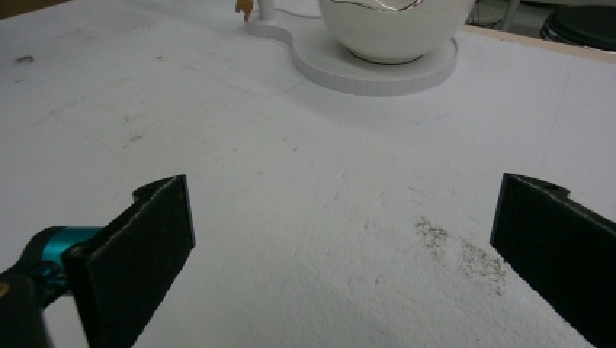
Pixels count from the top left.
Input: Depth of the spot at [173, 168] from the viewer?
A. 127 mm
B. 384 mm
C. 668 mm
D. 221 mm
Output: D.
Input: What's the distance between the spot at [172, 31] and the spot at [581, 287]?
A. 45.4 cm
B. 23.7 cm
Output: A.
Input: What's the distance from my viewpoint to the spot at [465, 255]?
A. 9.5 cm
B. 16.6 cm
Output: B.
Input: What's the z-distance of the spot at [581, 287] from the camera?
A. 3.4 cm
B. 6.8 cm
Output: B.
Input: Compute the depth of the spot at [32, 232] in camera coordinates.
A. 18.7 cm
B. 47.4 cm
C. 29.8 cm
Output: A.
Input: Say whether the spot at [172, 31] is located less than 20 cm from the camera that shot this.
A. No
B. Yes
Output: A.
